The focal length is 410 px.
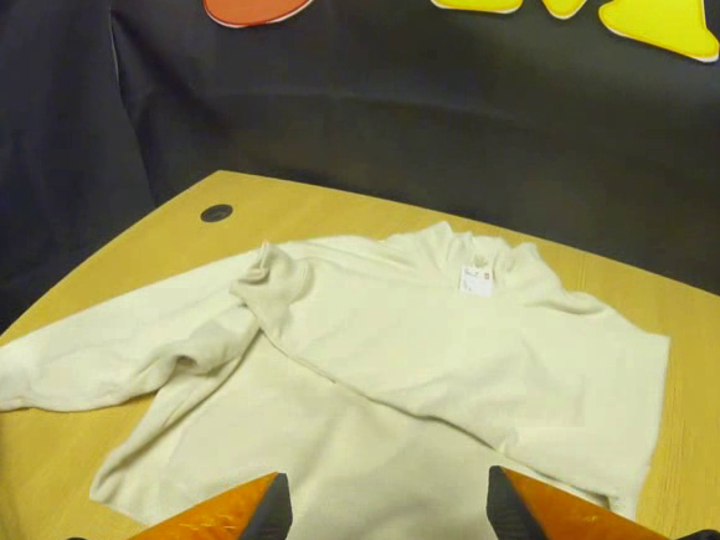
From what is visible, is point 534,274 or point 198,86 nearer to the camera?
point 534,274

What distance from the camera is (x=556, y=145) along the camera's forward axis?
0.465 metres

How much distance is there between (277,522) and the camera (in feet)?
0.367

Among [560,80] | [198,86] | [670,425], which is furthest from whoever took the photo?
[198,86]

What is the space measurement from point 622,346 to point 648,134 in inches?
12.42

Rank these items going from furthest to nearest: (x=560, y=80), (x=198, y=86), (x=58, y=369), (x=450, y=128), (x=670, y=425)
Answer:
(x=198, y=86) > (x=450, y=128) > (x=560, y=80) > (x=58, y=369) > (x=670, y=425)

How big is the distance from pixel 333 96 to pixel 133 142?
0.527 m

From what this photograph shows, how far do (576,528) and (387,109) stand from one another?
588mm

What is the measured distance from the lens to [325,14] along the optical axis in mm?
479

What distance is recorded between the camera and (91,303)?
457 mm

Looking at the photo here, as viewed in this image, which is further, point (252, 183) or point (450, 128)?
point (252, 183)

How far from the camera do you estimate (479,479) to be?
260mm

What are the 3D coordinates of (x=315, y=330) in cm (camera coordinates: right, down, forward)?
(-4.6, 7.0, 40.2)

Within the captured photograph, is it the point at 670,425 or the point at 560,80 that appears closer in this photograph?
the point at 670,425

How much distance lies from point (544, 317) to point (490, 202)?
0.791 feet

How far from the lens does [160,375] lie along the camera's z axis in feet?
1.074

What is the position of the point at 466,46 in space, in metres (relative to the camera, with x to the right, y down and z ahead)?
(0.130, -0.339, 0.434)

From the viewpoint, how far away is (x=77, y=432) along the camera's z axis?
297 mm

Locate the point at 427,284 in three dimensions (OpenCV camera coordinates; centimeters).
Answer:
(7.8, 1.9, 45.5)

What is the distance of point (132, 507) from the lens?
23.7 centimetres

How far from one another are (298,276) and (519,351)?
26.0 centimetres

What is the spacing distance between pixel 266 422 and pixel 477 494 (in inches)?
7.39

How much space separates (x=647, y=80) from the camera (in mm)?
346
